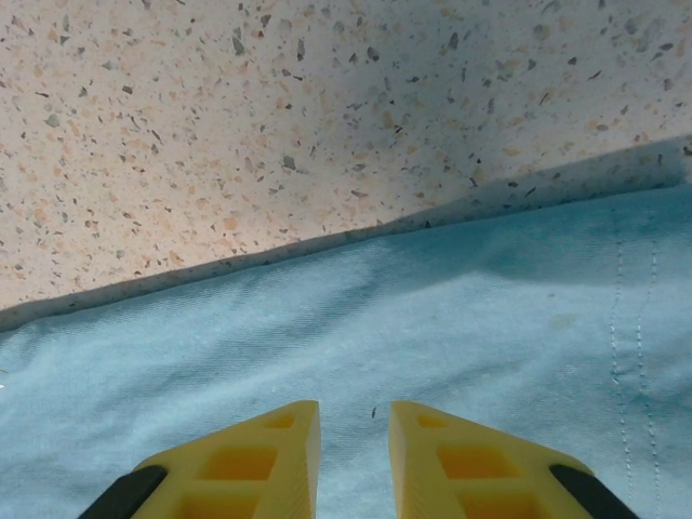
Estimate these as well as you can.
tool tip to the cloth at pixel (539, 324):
66mm.
